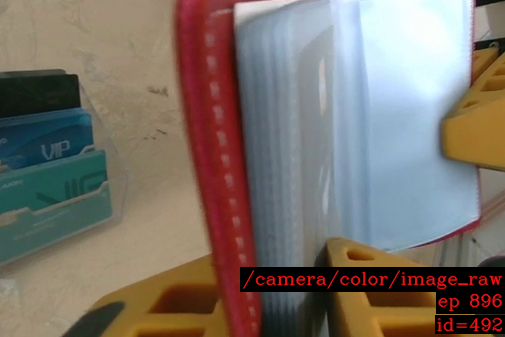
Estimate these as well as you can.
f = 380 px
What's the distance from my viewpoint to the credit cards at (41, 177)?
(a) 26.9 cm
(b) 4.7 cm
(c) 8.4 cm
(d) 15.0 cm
a
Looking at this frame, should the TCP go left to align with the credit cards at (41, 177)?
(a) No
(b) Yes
b
